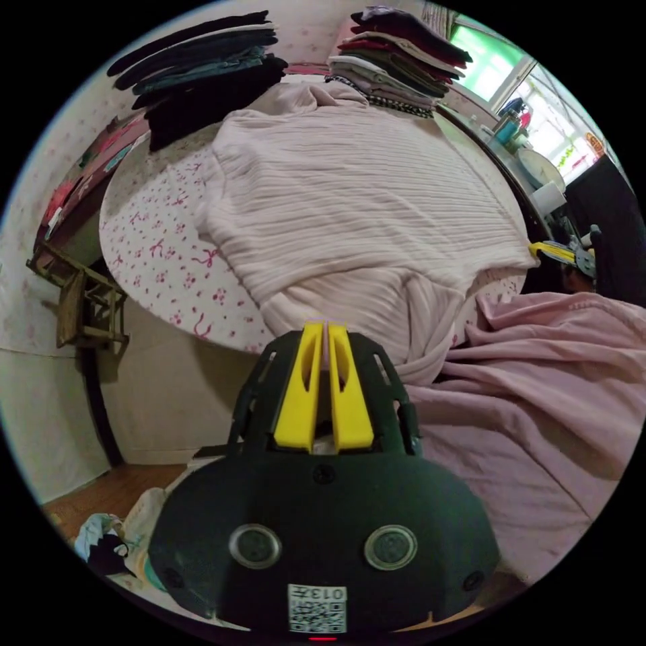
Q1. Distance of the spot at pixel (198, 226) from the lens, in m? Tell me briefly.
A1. The depth is 0.198 m.

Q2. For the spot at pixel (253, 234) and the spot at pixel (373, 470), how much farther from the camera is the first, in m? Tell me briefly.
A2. It's 0.142 m deeper.

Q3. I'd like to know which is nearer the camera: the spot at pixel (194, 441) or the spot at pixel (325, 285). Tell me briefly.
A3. Should be the spot at pixel (325, 285).

